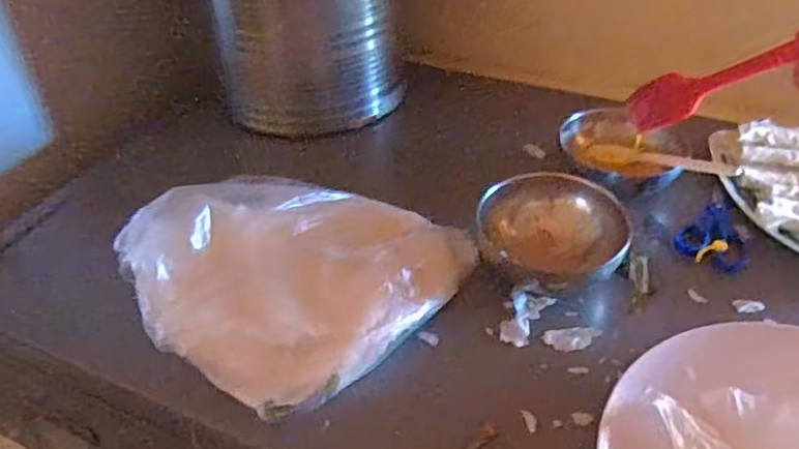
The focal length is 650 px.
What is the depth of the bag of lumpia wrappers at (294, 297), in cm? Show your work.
Opposite edges: (113, 249), (478, 249)
Actual size ≈ 28.2 cm
Size in the image = 478 − 113 = 365 px
Depth = focal length × actual size / size in the image = 650 × 28.2 / 365 = 50.2 cm
